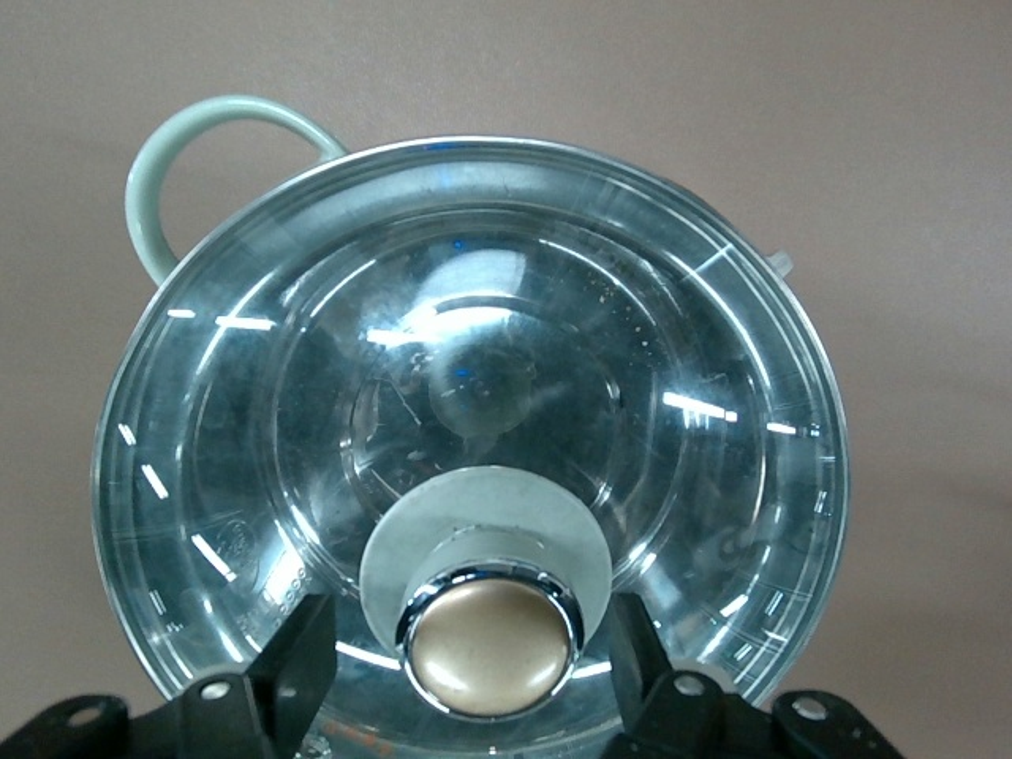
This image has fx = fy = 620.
**Question:** Would a stick that only spans the distance from the camera to the lid be long enough to touch the tan knob from the camera?
**Answer:** yes

**Question:** A rope from the camera is just long enough to reach the tan knob. Would it reach the lid too?
**Answer:** no

**Question:** Discarding the one that sits higher in the picture, which of the lid or the tan knob is kept?
**Answer:** the tan knob

**Question:** With y measured upward from the image's bottom edge, which of the tan knob or the lid comes first when sorting by y ascending?
**Answer:** the tan knob

